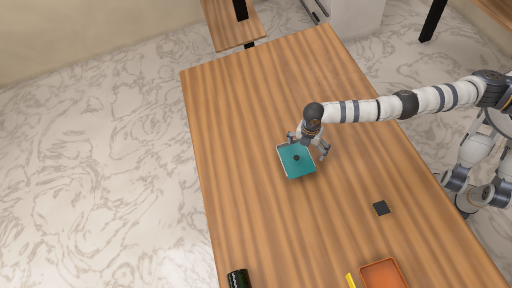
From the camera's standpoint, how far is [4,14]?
7.744ft

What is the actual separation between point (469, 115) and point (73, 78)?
334.3 cm

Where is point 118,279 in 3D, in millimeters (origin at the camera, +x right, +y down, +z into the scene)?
(-837, 825, 1741)

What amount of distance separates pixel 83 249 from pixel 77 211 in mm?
294

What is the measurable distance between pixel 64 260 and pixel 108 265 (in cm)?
32.6

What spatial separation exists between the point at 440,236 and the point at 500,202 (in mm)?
610

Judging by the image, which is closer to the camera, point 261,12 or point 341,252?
point 341,252

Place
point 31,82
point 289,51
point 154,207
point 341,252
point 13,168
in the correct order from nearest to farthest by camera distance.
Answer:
point 341,252 < point 289,51 < point 154,207 < point 13,168 < point 31,82

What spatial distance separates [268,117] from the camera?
3.945 feet

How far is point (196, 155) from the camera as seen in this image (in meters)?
1.17

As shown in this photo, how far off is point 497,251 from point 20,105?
381.0 cm

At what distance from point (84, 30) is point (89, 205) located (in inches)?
65.14

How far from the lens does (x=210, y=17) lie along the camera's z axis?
78.00 inches

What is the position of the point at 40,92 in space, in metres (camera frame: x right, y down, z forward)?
(-2.077, -0.496, 2.757)

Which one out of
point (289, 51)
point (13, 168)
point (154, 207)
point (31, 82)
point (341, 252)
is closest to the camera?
point (341, 252)

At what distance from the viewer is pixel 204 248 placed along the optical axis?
1.75 metres

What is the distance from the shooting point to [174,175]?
6.707ft

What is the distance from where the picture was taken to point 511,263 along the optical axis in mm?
1456

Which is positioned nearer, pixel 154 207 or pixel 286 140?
pixel 286 140

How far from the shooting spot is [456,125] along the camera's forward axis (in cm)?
188.1

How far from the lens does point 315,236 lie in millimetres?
932

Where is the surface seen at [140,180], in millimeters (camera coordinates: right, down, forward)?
(-836, 264, 2070)

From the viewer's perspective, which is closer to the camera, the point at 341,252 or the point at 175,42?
the point at 341,252
